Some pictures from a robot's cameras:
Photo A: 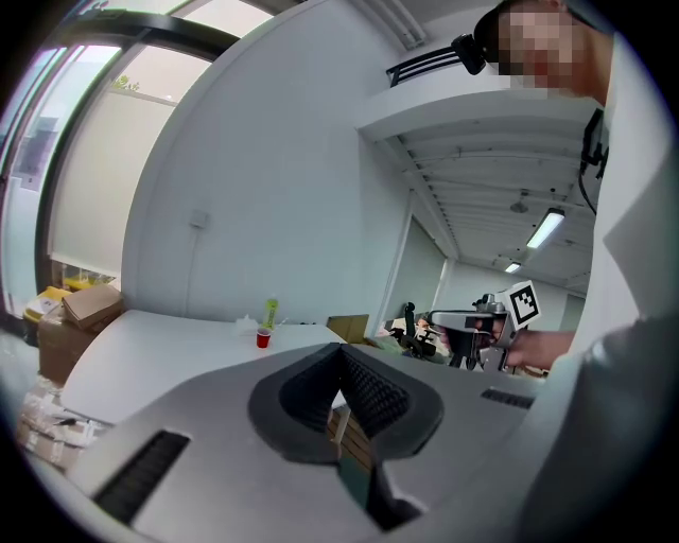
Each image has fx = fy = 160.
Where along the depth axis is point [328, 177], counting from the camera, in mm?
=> 1062 mm
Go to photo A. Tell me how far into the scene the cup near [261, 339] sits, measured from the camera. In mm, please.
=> 623 mm
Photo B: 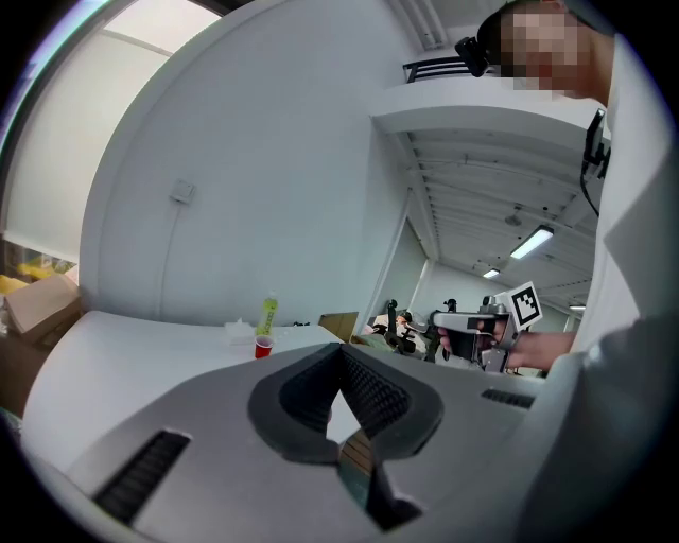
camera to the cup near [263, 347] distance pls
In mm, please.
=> 487 mm
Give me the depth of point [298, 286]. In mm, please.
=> 1000 mm
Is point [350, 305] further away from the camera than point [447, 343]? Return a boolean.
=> true
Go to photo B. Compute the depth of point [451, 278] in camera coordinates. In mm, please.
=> 4757 mm
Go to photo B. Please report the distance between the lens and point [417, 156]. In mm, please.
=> 1549 mm
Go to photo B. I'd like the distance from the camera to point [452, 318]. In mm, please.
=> 229 mm
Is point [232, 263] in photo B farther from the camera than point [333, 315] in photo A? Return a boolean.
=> false
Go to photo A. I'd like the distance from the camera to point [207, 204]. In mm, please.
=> 622 mm
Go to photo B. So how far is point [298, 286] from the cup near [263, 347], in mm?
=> 537 mm
